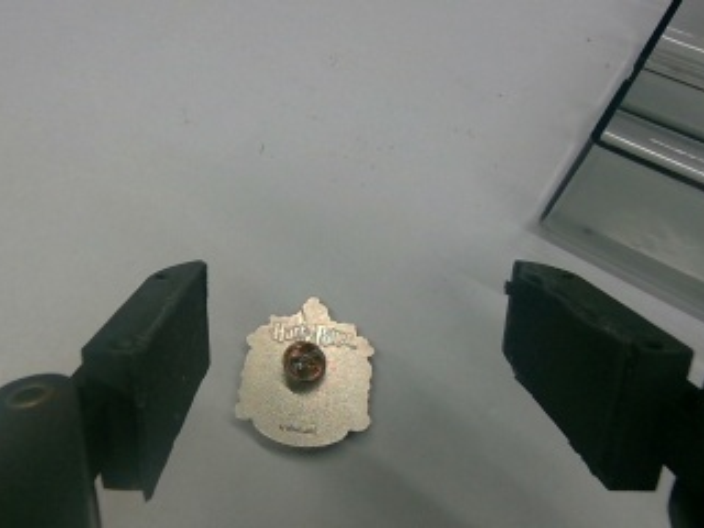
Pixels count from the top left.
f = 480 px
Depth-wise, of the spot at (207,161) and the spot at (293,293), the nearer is the spot at (293,293).
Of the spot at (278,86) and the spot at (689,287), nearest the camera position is the spot at (689,287).
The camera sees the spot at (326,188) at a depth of 16 centimeters.
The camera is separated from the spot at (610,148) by 16 centimeters.
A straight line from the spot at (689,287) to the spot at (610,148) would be 5 centimeters long.
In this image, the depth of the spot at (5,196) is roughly 15 centimeters.
